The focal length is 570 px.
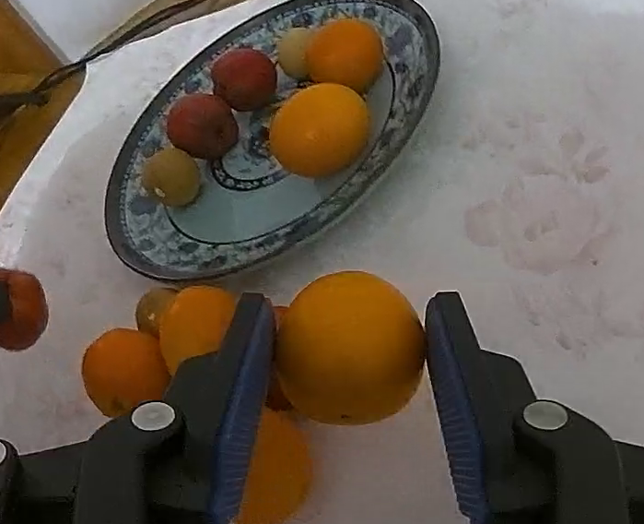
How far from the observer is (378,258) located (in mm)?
195

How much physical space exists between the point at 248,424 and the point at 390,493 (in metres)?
0.075

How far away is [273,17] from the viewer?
0.295m

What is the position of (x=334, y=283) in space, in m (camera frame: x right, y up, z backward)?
(0.003, -0.004, -0.118)

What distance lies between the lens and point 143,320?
20.6 cm

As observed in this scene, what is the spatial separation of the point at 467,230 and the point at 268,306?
0.090 metres

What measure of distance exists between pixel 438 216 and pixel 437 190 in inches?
0.45

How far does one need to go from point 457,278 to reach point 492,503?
0.110 m

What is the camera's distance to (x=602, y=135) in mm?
173

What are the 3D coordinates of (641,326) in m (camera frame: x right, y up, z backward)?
(0.085, -0.020, -0.137)

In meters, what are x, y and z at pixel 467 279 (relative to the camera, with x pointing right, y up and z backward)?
(0.045, -0.006, -0.173)

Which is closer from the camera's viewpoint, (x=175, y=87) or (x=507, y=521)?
(x=507, y=521)

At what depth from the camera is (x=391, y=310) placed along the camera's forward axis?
114mm

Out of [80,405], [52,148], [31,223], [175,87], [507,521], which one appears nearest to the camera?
[507,521]

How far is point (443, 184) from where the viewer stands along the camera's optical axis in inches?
7.74

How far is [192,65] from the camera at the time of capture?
1.003 feet

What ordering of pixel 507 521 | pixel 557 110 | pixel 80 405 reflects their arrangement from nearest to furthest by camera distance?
pixel 507 521, pixel 557 110, pixel 80 405

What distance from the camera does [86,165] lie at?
1.125 ft

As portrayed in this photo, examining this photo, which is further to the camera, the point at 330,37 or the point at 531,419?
the point at 330,37

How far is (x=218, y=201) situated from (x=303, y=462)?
13.1 centimetres

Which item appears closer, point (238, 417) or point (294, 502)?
point (238, 417)

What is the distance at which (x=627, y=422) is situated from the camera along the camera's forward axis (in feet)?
0.414
